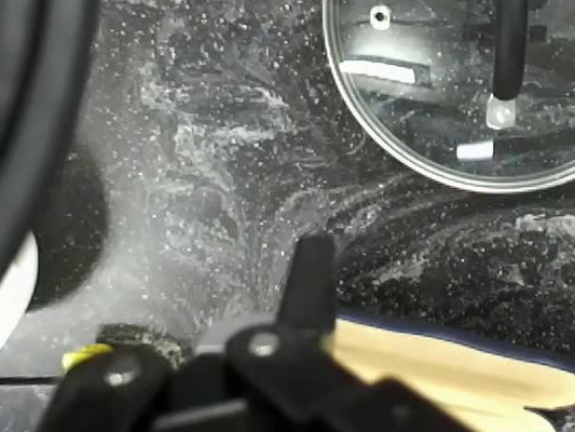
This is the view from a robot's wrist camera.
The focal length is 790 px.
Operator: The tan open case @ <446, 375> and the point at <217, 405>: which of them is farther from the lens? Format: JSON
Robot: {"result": "tan open case @ <446, 375>"}
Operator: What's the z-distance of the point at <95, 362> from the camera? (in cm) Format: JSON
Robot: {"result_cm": 11.2}
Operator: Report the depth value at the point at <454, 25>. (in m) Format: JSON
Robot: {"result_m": 0.367}
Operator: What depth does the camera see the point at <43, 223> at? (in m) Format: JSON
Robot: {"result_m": 0.444}
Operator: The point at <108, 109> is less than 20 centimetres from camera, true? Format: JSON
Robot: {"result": false}
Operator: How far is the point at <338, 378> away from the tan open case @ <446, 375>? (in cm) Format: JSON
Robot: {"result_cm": 30.0}
